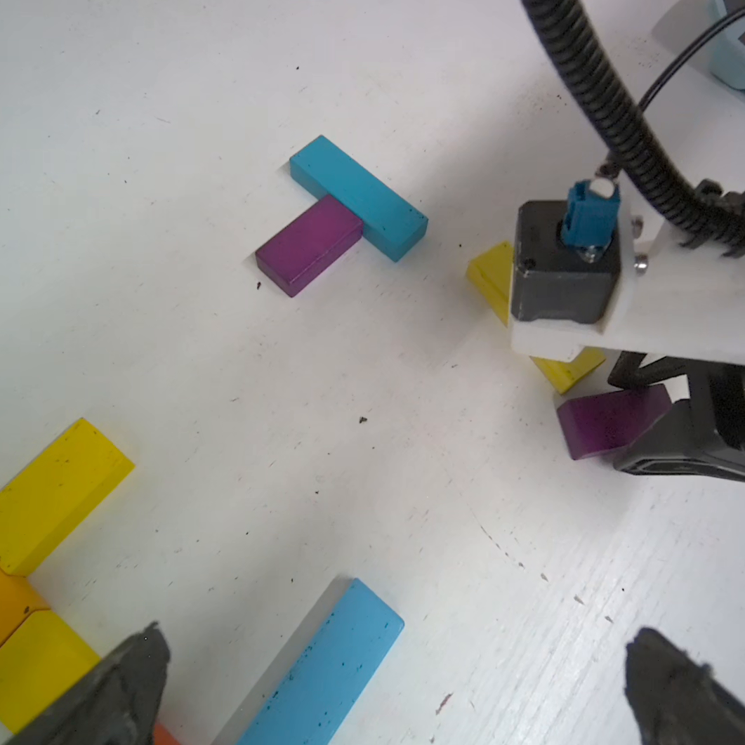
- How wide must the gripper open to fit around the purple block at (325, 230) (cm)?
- 3.2 centimetres
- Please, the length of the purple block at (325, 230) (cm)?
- 6.2 centimetres
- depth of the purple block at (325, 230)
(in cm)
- 27.5 centimetres
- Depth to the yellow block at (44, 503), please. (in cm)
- 20.5 centimetres
